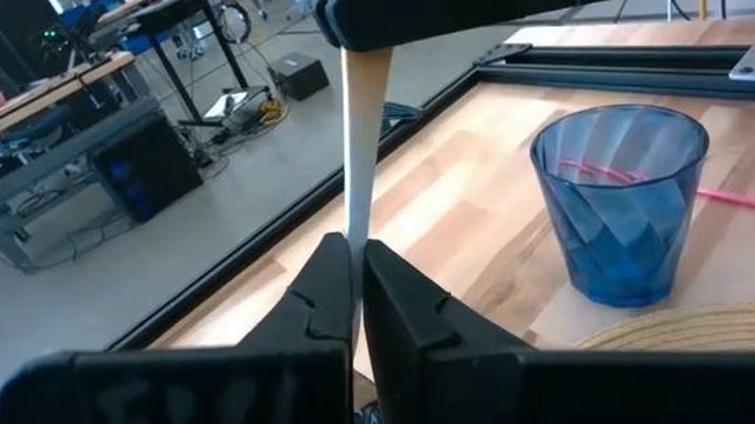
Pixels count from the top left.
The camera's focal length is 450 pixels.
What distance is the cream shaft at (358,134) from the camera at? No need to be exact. 0.09 m
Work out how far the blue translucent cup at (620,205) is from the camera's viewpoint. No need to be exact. 0.25 m
